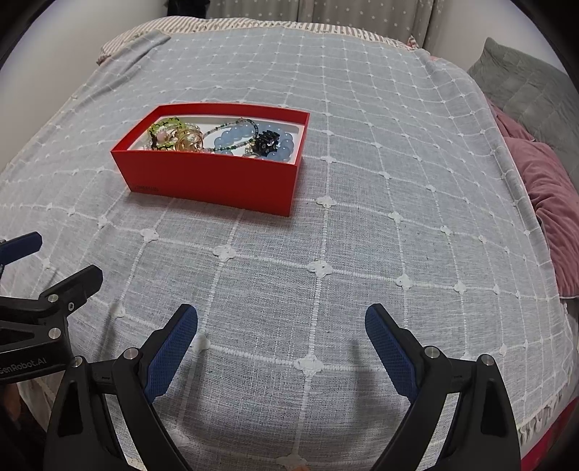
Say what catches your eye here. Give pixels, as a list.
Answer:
- pink pillow [550,203]
- grey pillow [521,83]

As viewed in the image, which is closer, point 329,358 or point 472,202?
point 329,358

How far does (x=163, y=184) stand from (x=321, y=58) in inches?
25.33

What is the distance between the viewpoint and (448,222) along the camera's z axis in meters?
0.212

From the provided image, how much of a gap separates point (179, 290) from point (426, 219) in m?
0.252

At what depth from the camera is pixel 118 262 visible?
15.3 centimetres

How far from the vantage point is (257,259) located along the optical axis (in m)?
0.168

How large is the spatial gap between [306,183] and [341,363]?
0.548 feet

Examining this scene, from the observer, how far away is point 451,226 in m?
0.208

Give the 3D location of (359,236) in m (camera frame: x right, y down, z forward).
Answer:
(0.066, -0.008, 0.187)

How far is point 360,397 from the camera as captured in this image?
0.116 metres

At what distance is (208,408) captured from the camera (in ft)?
0.349

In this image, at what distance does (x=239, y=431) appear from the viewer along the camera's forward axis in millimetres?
100

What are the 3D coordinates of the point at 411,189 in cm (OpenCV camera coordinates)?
(15.7, -6.9, 23.5)

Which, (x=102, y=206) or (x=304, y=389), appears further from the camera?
(x=102, y=206)

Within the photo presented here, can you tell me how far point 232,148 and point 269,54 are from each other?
2.013ft

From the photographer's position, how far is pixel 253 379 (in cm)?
12.0

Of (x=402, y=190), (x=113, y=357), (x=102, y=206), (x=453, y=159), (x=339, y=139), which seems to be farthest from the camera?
(x=453, y=159)
